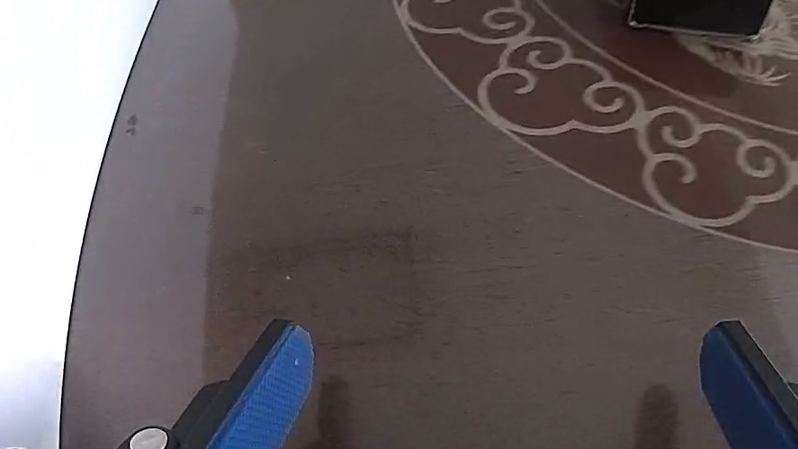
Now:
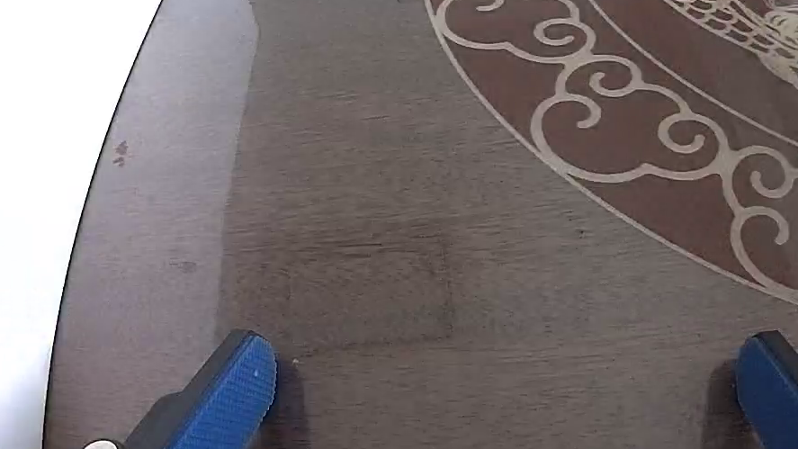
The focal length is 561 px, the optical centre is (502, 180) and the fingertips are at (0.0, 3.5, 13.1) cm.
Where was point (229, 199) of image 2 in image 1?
[221, 179]
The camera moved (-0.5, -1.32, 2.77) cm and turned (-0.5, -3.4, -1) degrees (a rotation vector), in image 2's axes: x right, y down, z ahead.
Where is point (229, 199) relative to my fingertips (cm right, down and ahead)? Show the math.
Match in image 1: (221, 179)
Lens distortion: too large to triangulate
Depth ~ 13.7 cm
Right of the camera ~ -7.3 cm
Down from the camera ~ 0.5 cm
From the fingertips = (right, down, depth) - fingertips = (-7.3, 0.5, 13.7) - (0.0, 3.5, 13.1) = (-7.3, -3.0, 0.6) cm
Is that point where the fingertips would close? no
